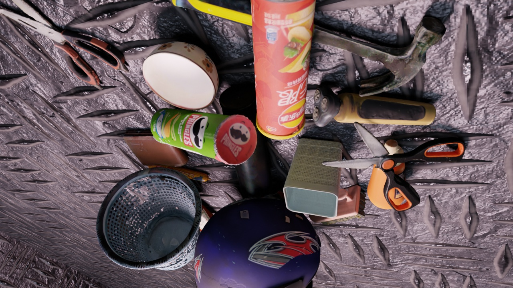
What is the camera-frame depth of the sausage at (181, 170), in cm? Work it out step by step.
Edge pixels: (149, 165), (209, 180)
True size parallel to the image plane ≈ 14.7 cm
Apparent size = √((209 − 149)² + (180 − 165)²) = 62 px
Focal length ≈ 370 px
Distance from the camera = focal length × true size ÷ apparent size = 370 × 14.7 ÷ 62 = 87.7 cm
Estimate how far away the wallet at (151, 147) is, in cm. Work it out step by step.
Edge pixels: (126, 130), (184, 165)
True size parallel to the image plane ≈ 14.9 cm
Apparent size = √((184 − 126)² + (165 − 130)²) = 68 px
Distance from the camera = focal length × true size ÷ apparent size = 370 × 14.9 ÷ 68 = 81.1 cm
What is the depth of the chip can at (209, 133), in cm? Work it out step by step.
Edge pixels: (150, 131), (256, 142)
True size parallel to the image plane ≈ 17.4 cm
Apparent size = √((256 − 150)² + (142 − 131)²) = 107 px
Distance from the camera = focal length × true size ÷ apparent size = 370 × 17.4 ÷ 107 = 60.2 cm
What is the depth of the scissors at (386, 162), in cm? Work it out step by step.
Edge pixels: (322, 163), (464, 145)
True size parallel to the image plane ≈ 22.1 cm
Apparent size = √((464 − 322)² + (163 − 145)²) = 143 px
Distance from the camera = focal length × true size ÷ apparent size = 370 × 22.1 ÷ 143 = 57.2 cm
